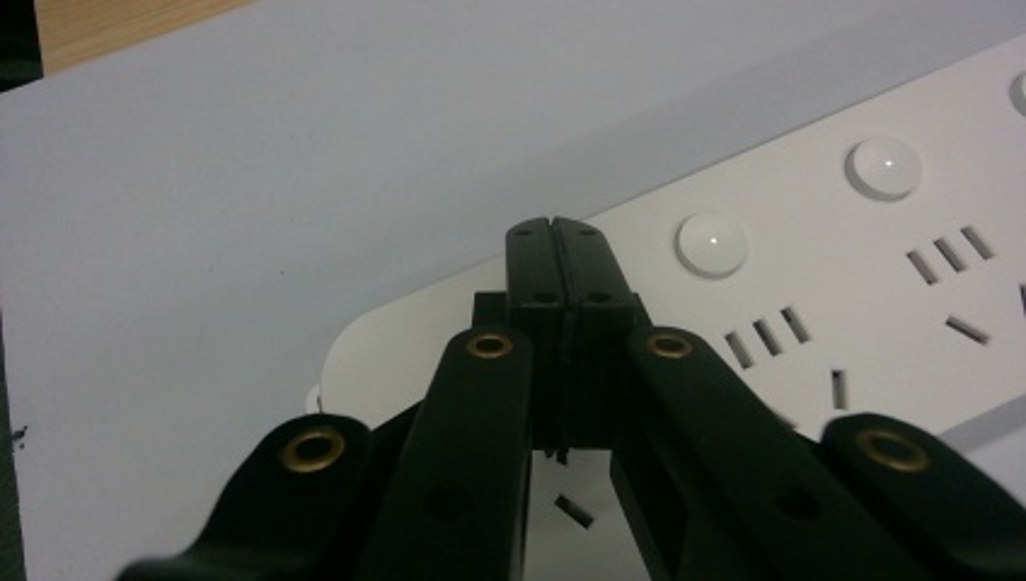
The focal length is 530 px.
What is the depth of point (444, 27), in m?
0.180
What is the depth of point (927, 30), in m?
0.164
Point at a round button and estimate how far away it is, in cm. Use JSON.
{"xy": [882, 165], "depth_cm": 11.3}
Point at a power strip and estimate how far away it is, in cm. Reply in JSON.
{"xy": [828, 252], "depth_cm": 11.0}
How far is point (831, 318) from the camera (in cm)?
10.5
